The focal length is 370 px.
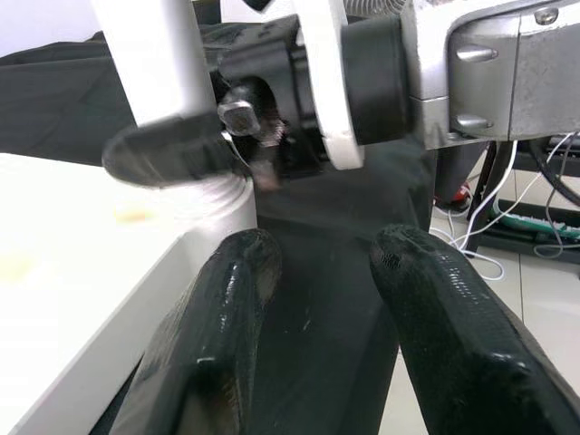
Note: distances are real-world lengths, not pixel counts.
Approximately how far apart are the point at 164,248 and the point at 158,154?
4.3 centimetres

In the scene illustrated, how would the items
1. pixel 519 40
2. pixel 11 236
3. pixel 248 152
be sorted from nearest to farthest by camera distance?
1. pixel 519 40
2. pixel 248 152
3. pixel 11 236

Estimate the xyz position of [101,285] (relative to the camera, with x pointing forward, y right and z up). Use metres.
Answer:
(0.158, -0.083, -0.030)

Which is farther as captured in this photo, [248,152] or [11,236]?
[11,236]

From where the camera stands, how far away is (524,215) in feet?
3.041

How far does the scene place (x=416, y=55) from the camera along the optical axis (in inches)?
4.58

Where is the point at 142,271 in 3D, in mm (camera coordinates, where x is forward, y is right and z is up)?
(158, -65, -24)

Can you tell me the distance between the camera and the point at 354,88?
124mm

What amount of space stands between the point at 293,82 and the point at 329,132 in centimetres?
2.1

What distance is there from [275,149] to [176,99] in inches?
1.95

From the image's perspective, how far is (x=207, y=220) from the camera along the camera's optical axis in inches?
6.69

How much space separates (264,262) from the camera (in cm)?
8.8

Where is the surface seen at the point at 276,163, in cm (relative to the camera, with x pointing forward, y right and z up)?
(14.4, -0.7, 2.0)

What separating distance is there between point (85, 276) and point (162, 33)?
0.109 m

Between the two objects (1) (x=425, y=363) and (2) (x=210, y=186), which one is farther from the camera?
(2) (x=210, y=186)

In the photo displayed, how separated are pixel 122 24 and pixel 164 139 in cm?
4.8

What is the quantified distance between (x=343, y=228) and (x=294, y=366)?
0.319 ft

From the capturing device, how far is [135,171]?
0.158 m

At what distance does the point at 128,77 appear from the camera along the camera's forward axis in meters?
0.154

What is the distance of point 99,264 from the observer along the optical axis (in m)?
0.168

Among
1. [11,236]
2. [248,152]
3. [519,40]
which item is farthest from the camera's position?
[11,236]

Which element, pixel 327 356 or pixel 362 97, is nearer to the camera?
pixel 362 97

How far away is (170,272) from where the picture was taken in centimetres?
17.0
